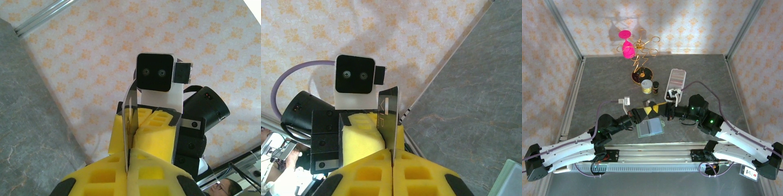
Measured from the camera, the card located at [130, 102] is 9.4 cm away.
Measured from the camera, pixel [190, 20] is 71.7 cm away.
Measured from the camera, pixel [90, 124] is 74.9 cm away.
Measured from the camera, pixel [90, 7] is 76.1 cm away.
